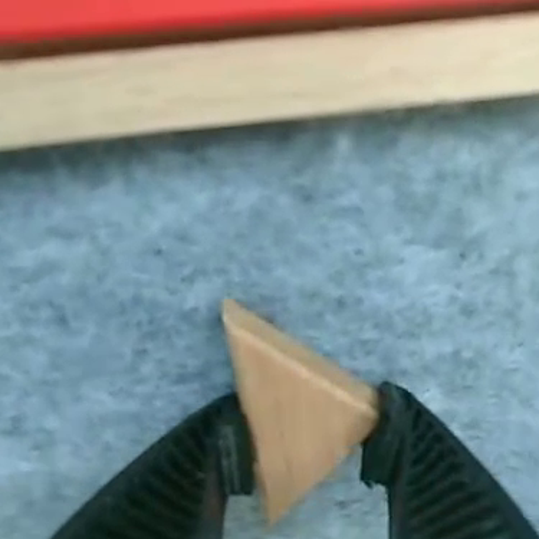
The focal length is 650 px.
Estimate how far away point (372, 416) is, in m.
0.109
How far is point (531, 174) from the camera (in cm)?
10.2
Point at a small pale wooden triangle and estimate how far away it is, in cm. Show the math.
Location: (292, 400)
Edges: (244, 412), (367, 384)
Size in pixels = √((367 − 244)² + (412 − 384)²) = 126 px
Physical size ≈ 2.2 cm
Distance from the camera = focal length × physical size / size in pixels = 650 × 2.2 / 126 = 11.3 cm
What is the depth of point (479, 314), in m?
0.114
